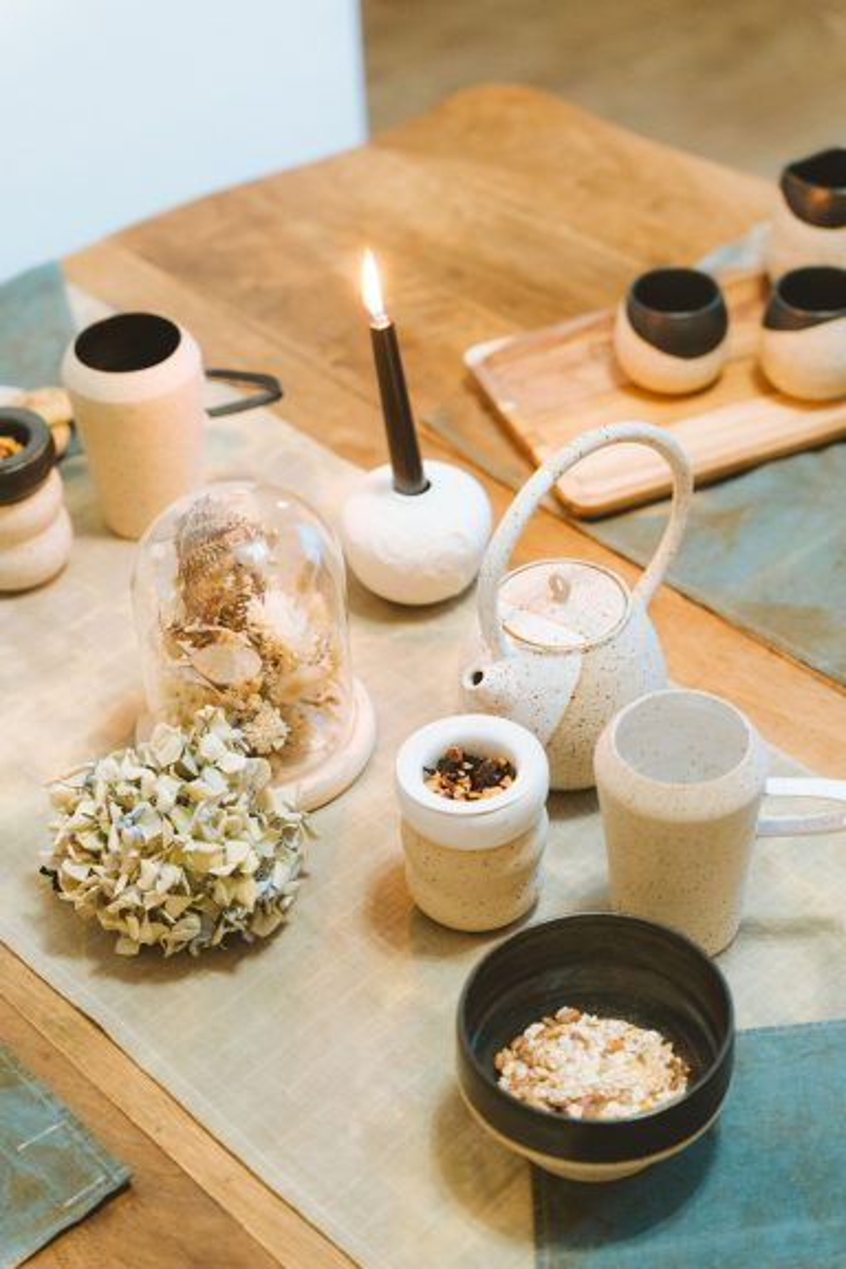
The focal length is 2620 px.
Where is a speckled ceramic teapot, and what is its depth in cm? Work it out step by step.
Position in the image: (571, 622)
Edge pixels: (554, 785), (624, 424)
Apparent size = √((624 − 554)² + (785 − 424)²) = 368 px
Actual size ≈ 18.7 cm
Depth = focal length × actual size ÷ apparent size = 2620 × 18.7 ÷ 368 = 133.1 cm
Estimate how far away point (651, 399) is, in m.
1.628
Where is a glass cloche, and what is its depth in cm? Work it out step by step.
Position in the image: (254, 631)
Edge pixels: (190, 494), (333, 796)
Apparent size = √((333 − 190)² + (796 − 494)²) = 334 px
Actual size ≈ 17.6 cm
Depth = focal length × actual size ÷ apparent size = 2620 × 17.6 ÷ 334 = 138.1 cm
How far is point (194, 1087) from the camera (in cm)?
124.3
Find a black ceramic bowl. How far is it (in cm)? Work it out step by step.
Position in the image: (606, 990)
Edge pixels: (459, 1051), (732, 1021)
Apparent size = √((732 − 459)² + (1051 − 1021)²) = 275 px
Actual size ≈ 12.7 cm
Depth = focal length × actual size ÷ apparent size = 2620 × 12.7 ÷ 275 = 121.0 cm
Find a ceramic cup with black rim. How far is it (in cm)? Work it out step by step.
Position in the image: (144, 413)
Edge pixels: (139, 536), (146, 313)
Apparent size = √((146 − 139)² + (536 − 313)²) = 223 px
Actual size ≈ 13.1 cm
Depth = focal length × actual size ÷ apparent size = 2620 × 13.1 ÷ 223 = 153.9 cm
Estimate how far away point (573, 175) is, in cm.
185.3
